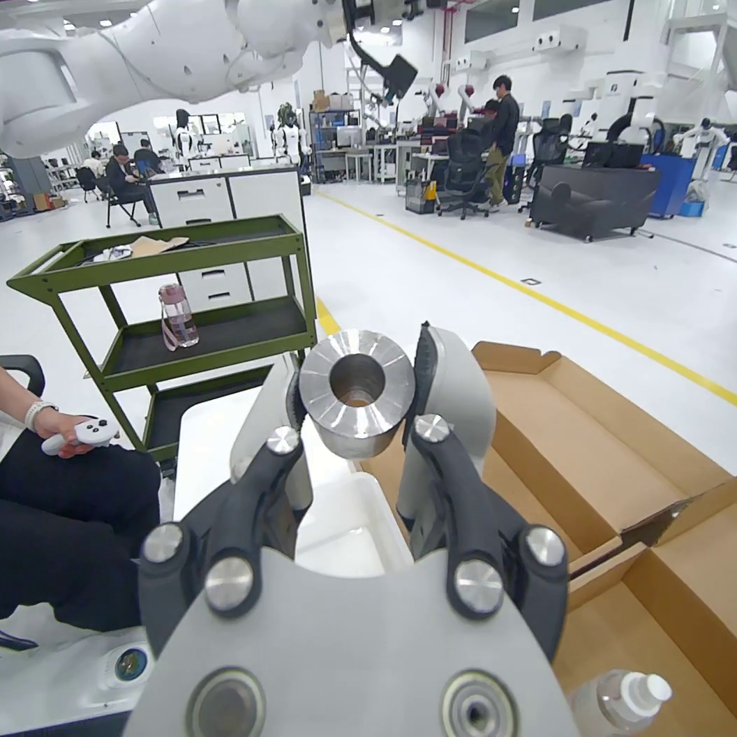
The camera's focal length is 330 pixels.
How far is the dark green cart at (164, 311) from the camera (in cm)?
97.4
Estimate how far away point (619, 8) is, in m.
4.035
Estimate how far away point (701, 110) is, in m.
4.110
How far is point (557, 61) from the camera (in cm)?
481.0
